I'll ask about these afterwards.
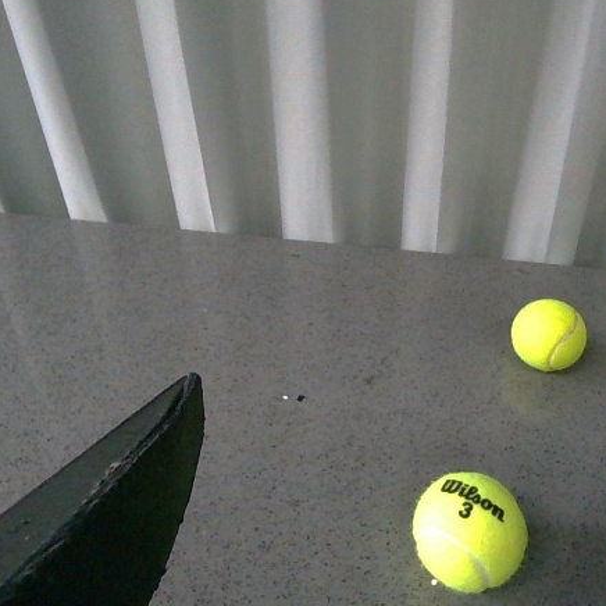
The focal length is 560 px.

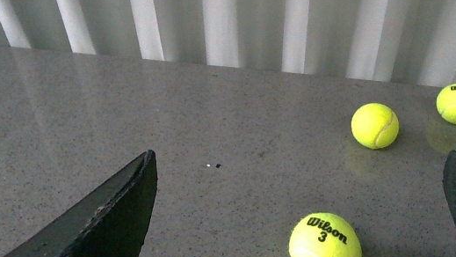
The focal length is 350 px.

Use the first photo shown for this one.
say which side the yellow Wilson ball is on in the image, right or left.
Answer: Right
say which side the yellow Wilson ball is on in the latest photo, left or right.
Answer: Right
